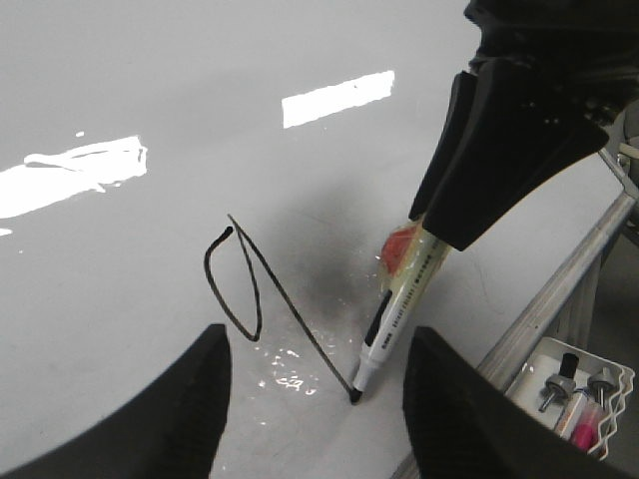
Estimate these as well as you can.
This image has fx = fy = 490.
[request] What depth would a depth sensor at the camera report for the spot at (63,319)? Roughly is fine. Tell me briefly.
[reply] About 8 inches from the camera.
[request] which of the spot at (445,454) and the spot at (121,157) does the camera see from farther away
Answer in a sentence.
[reply] The spot at (121,157) is further.
[request] Quick one: depth of the spot at (107,284)? Roughly is fine. Tell me briefly.
[reply] 8 inches from the camera.
[request] Please report the distance between the lens and the spot at (168,295). Roughly is fine. Tell me briefly.
[reply] 9 inches.
[request] Estimate the extra distance from the camera to the spot at (450,278) compared with the spot at (119,122). Roughly is fine. Answer in a sentence.
[reply] My estimate is 3 inches.
